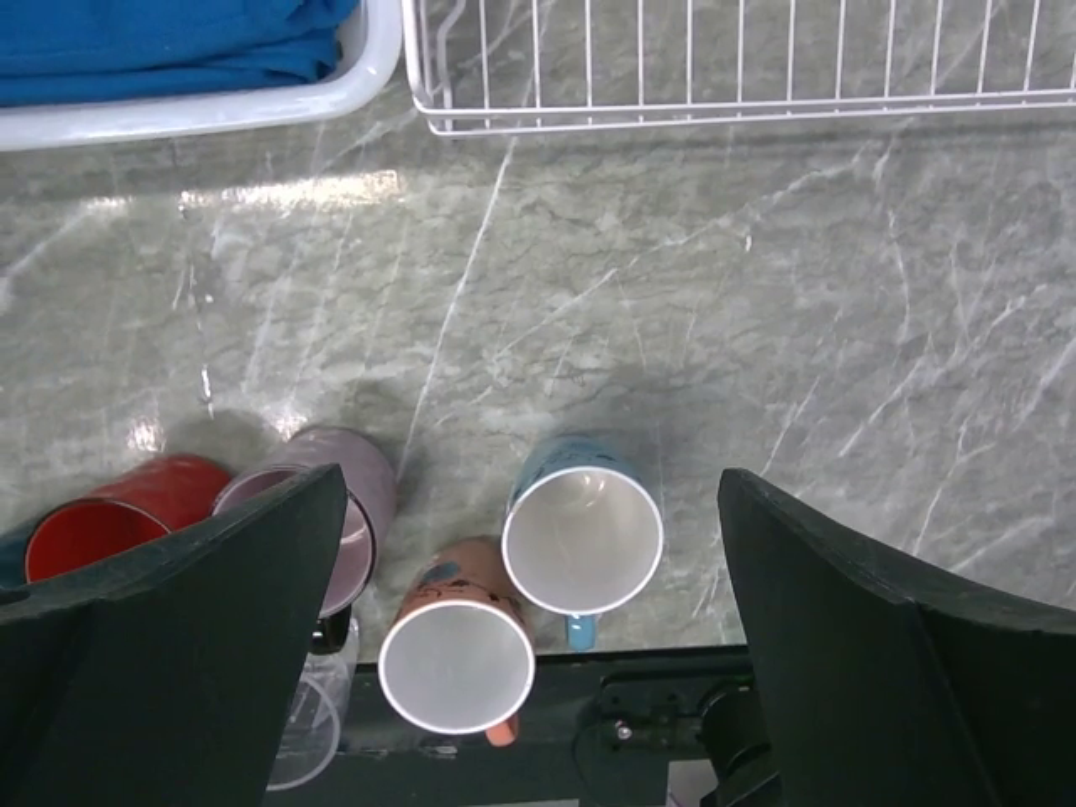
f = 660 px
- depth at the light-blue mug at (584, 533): 41 centimetres
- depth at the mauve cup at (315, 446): 37 centimetres
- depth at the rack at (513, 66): 38 centimetres
